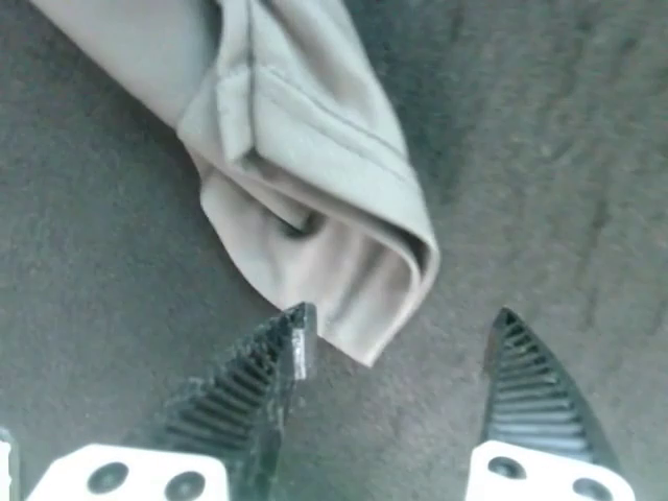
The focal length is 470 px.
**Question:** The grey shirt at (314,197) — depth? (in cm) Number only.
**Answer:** 13.6

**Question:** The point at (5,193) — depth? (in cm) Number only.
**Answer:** 15.8

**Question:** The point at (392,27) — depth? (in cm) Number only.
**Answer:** 14.2

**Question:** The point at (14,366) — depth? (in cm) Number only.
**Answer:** 17.5

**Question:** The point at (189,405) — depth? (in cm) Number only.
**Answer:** 9.2

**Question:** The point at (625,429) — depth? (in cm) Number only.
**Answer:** 17.7

